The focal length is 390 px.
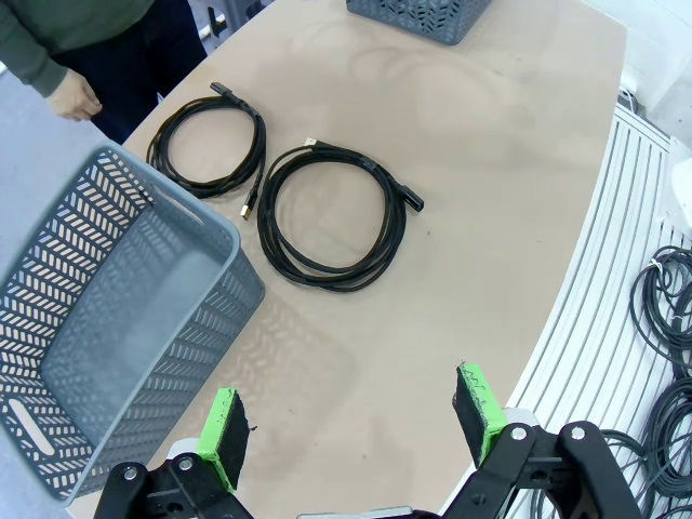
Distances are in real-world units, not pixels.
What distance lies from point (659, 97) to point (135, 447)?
47.15 inches

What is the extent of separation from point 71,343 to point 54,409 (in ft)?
0.288

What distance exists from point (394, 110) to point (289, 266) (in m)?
0.246

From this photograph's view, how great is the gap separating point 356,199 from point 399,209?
0.170 feet

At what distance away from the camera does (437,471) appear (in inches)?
13.48

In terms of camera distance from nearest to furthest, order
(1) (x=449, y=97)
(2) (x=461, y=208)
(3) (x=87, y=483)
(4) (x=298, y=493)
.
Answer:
(3) (x=87, y=483) → (4) (x=298, y=493) → (2) (x=461, y=208) → (1) (x=449, y=97)

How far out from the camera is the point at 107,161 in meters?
0.356

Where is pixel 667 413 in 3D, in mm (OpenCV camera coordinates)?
(505, 233, 428)

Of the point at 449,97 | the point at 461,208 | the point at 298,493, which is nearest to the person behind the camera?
the point at 298,493

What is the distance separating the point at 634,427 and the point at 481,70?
59.8 centimetres

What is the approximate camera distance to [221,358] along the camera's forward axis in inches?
15.29

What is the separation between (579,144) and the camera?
0.451 m

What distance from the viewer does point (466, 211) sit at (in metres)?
0.428

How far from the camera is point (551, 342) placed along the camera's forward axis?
0.516m

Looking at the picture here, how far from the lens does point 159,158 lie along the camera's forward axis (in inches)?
18.39

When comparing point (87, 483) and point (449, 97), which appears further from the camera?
point (449, 97)

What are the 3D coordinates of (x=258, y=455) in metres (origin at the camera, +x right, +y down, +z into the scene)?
(-0.087, 0.193, 0.356)

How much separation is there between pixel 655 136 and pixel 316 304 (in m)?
0.793

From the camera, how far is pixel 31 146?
150.4 centimetres

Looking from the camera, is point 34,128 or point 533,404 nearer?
point 533,404

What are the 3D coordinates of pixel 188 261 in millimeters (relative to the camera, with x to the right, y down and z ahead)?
(-180, -4, 426)

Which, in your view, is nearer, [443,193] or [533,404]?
[443,193]

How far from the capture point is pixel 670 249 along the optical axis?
532mm
